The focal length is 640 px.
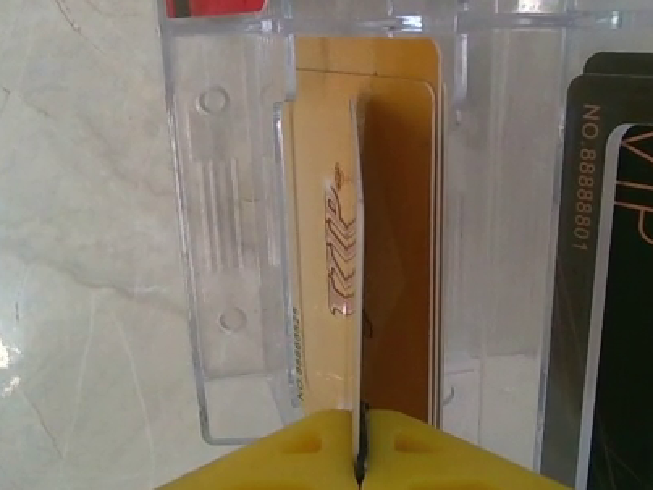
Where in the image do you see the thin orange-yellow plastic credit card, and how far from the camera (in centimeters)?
[398, 256], 10.4 centimeters

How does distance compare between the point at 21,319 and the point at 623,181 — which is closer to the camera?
the point at 623,181

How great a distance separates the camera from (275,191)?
0.171m

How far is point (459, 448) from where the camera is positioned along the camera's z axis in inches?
3.05

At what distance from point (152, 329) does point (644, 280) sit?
0.432 ft

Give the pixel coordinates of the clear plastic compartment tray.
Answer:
[228, 303]

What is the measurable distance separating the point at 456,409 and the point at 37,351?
0.124 metres

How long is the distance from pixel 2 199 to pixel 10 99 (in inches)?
1.04

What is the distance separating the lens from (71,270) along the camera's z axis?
0.175 meters

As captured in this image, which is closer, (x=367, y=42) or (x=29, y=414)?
(x=367, y=42)

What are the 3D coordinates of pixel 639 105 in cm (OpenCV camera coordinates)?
(4.6, -2.0, 9.0)

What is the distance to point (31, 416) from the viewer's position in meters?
0.188

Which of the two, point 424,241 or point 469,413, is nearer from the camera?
point 424,241

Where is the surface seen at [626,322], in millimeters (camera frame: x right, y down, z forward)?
(47, 12, 99)

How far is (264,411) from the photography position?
19.4 centimetres

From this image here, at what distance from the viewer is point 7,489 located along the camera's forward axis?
0.195m

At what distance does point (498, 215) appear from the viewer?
0.587ft

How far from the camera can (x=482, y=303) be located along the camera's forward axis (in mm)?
187

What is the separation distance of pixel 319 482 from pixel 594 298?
0.057m
